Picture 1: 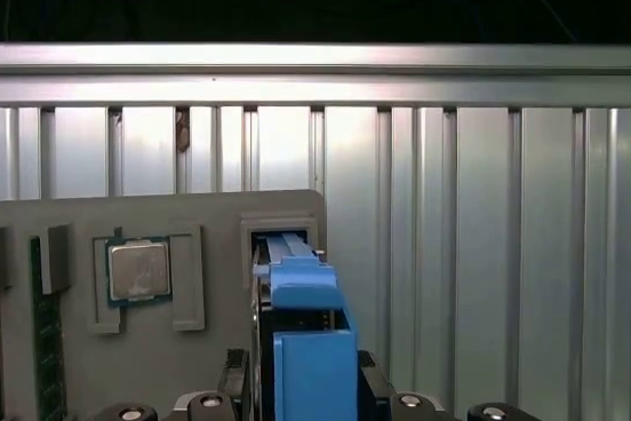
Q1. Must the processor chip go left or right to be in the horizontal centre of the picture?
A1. Right

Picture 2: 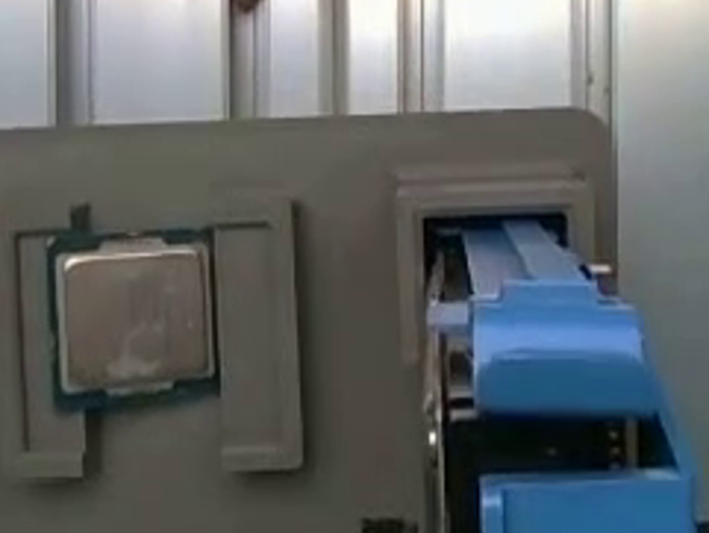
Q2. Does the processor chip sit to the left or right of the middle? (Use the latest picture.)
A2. Left

